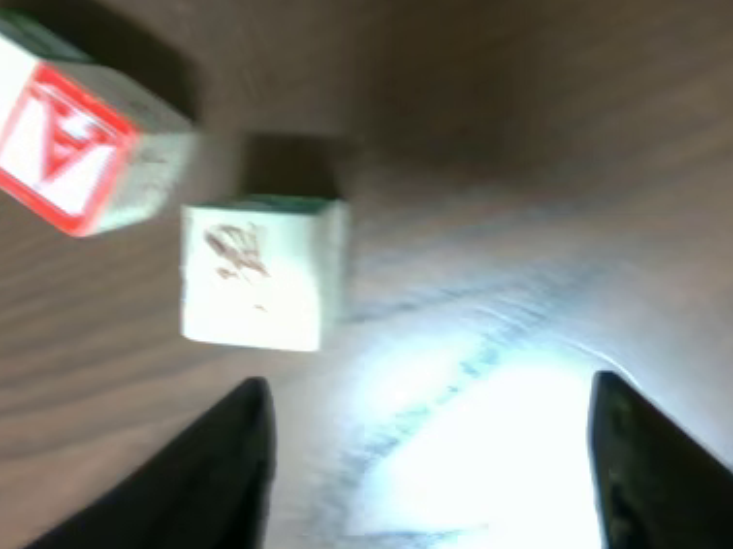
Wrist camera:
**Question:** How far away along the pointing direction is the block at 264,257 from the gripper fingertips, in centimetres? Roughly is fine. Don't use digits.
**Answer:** five centimetres

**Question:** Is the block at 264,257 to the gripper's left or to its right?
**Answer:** left

